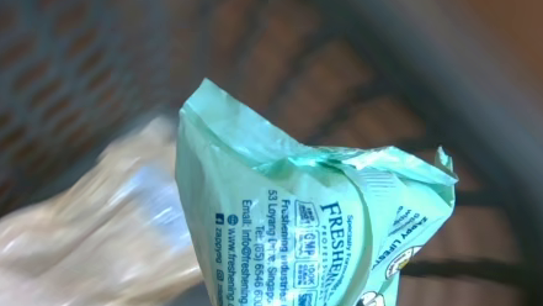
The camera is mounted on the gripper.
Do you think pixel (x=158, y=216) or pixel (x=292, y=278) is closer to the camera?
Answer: Pixel (x=292, y=278), by the look of it.
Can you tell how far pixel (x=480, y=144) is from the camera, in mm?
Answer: Somewhere near 175 mm.
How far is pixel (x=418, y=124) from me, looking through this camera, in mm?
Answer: Around 193 mm.
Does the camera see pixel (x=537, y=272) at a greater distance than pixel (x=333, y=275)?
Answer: Yes
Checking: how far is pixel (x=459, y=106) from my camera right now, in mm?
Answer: The depth is 172 mm.
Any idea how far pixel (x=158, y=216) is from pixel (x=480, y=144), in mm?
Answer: The distance is about 248 mm.
